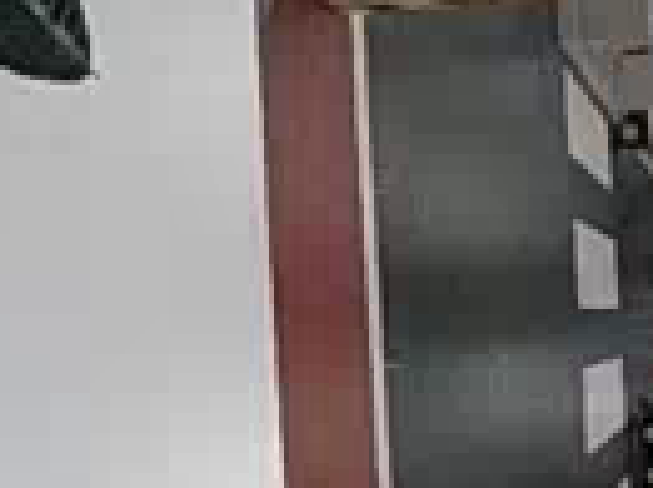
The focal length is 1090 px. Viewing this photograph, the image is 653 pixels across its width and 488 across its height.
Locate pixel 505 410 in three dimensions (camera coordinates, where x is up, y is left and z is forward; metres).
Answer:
(-0.712, -0.768, 4.532)

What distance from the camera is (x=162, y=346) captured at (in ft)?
1.628

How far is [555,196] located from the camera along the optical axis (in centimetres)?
605.1

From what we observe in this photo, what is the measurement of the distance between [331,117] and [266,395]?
7.931 ft

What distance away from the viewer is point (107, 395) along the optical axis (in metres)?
0.458

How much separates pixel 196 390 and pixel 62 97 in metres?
0.145

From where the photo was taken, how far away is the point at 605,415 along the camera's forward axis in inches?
274.75

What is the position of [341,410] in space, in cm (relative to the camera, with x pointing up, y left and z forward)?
(-43.5, -4.6, 282.6)

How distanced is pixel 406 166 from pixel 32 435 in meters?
3.193

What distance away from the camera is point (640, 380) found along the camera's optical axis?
9.031 meters

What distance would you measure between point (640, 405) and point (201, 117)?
9014mm

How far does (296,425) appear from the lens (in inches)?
100.49

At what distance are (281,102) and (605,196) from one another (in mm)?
5699

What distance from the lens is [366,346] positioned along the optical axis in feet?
9.935

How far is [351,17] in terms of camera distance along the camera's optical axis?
10.349 feet

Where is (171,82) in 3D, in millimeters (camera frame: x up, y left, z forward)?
(73, 68, 528)

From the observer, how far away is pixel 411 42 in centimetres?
374.6
